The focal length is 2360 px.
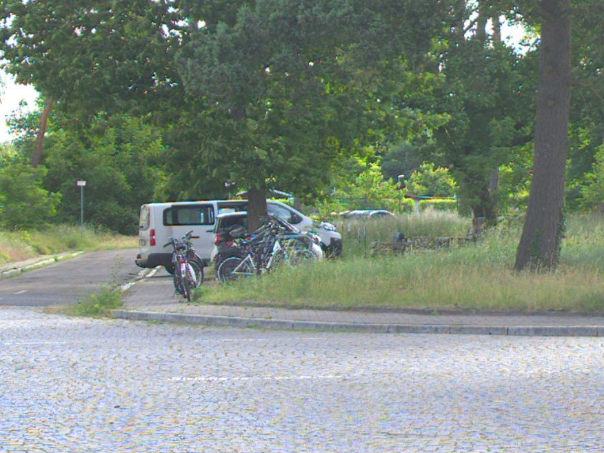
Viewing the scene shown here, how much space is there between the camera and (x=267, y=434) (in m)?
15.8

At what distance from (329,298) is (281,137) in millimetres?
16275

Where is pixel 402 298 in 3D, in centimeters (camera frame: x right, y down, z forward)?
(142, 101, 3326)

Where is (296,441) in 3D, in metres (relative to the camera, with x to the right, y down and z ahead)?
(-0.04, 1.38, 15.24)

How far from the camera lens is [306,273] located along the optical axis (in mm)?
37697

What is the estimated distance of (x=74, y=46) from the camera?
172ft

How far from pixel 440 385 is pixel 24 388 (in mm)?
3469

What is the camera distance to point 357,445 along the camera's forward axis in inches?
586

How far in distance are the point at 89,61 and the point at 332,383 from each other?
30189mm

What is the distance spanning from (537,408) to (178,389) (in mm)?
3599

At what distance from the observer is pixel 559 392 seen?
1883cm

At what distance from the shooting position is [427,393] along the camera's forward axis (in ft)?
62.0

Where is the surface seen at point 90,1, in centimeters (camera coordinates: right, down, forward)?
(-458, -485, 5160)

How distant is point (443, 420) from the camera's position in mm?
16562

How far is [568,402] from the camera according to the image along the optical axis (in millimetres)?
17922

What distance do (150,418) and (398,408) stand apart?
1.88 metres

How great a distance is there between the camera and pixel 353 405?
17868 mm

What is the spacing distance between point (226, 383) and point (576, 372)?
10.2ft
